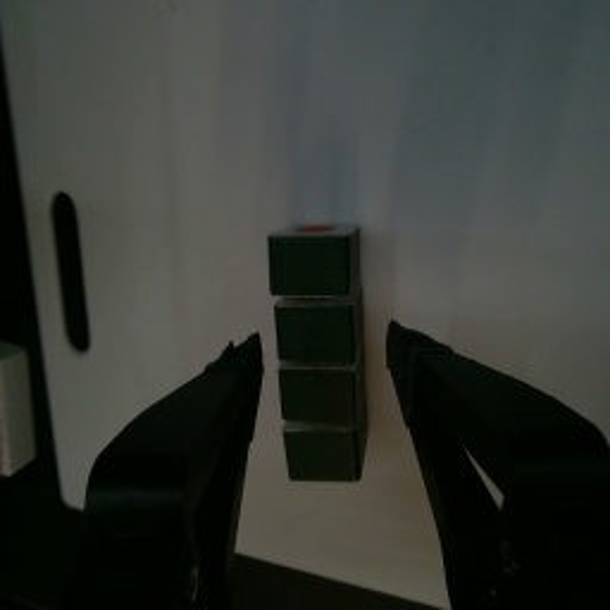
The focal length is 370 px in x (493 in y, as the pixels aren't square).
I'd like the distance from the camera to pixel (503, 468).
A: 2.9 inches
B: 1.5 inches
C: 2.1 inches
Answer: A
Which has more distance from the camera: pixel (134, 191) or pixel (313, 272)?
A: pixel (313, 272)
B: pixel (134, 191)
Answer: B
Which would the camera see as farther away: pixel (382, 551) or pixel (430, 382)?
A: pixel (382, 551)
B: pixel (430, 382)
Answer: A
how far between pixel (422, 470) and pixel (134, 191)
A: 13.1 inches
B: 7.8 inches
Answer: B
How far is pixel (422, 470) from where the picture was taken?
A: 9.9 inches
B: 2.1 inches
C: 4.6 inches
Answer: C
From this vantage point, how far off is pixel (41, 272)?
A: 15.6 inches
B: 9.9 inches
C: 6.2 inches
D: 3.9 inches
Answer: B
